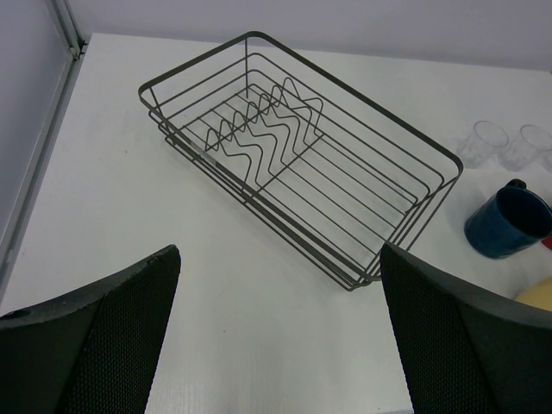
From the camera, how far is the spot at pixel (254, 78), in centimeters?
67.3 cm
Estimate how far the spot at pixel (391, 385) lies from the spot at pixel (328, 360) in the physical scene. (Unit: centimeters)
8.3 cm
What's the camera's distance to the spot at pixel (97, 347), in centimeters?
8.4 cm
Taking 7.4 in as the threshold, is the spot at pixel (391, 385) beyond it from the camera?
Yes
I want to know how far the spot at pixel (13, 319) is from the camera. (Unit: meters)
0.072 m
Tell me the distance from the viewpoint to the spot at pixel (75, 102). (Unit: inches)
22.6 in
